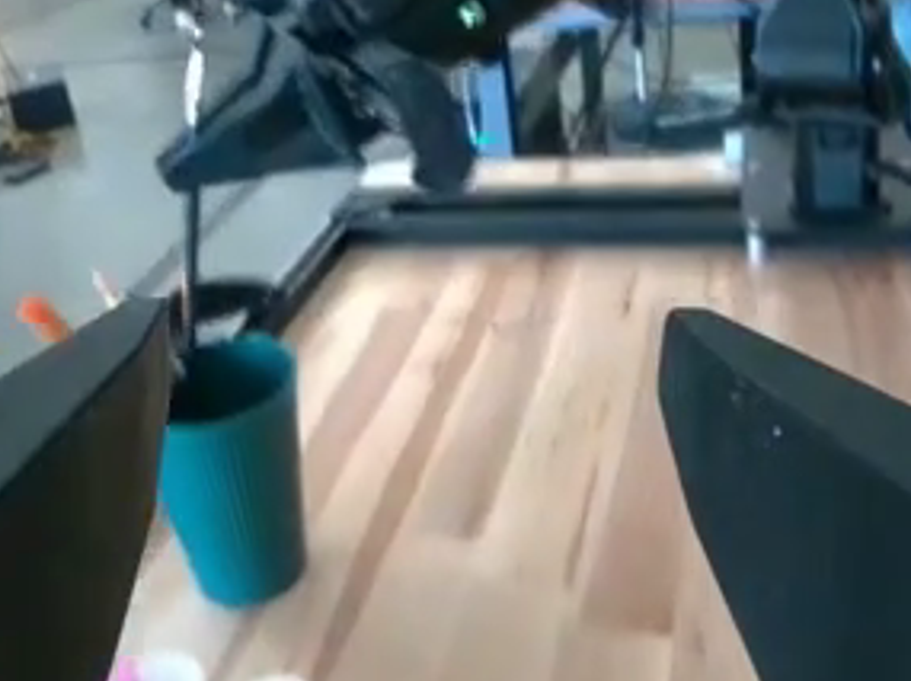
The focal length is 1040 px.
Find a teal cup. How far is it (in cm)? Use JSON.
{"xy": [234, 461], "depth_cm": 44.5}
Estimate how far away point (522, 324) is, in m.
0.69
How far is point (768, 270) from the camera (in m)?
0.70
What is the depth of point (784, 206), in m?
0.73
